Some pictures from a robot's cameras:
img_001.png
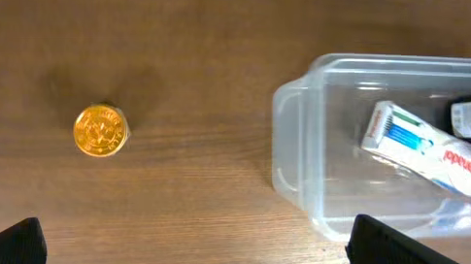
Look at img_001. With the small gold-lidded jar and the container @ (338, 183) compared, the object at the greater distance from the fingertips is the container.
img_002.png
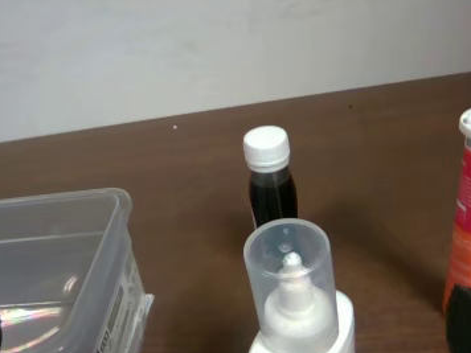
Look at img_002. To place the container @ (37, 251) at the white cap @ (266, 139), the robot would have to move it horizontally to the right in the image.
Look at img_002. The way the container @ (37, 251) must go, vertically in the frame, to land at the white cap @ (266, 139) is up.
